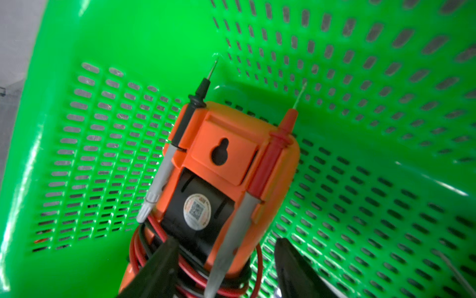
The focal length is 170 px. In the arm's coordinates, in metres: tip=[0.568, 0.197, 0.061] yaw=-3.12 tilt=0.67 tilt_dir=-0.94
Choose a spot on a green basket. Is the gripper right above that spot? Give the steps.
Green basket: pixel (129, 65)
Spot straight below the gripper: (230, 244)
Error right in the image ≈ -0.057 m
Error up in the image ≈ 0.098 m
Image right, in the arm's axes = (cos(yaw), sin(yaw)) = (cos(-3.12), sin(-3.12)) = (-1.000, -0.022)
Image up, in the arm's axes = (-sin(yaw), cos(yaw)) = (0.022, -1.000)
Move = error right * image right + error up * image up = -0.057 * (-1.000, -0.022) + 0.098 * (0.022, -1.000) = (0.059, -0.097) m
Goal = tip + move = (0.568, 0.197) + (0.059, -0.097) = (0.627, 0.100) m
Length of the move = sqrt(0.059^2 + (-0.097)^2) = 0.114 m
Lined up (within 0.02 m)? 0.114 >= 0.02, so no
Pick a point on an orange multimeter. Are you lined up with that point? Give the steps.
Orange multimeter: pixel (226, 154)
Spot straight below the gripper: (230, 244)
Error right in the image ≈ -0.002 m
Error up in the image ≈ 0.048 m
Image right, in the arm's axes = (cos(yaw), sin(yaw)) = (cos(-3.12), sin(-3.12)) = (-1.000, -0.022)
Image up, in the arm's axes = (-sin(yaw), cos(yaw)) = (0.022, -1.000)
Move = error right * image right + error up * image up = -0.002 * (-1.000, -0.022) + 0.048 * (0.022, -1.000) = (0.003, -0.048) m
Goal = tip + move = (0.568, 0.197) + (0.003, -0.048) = (0.571, 0.149) m
Length of the move = sqrt(0.003^2 + (-0.048)^2) = 0.048 m
Lined up (within 0.02 m)? 0.048 >= 0.02, so no
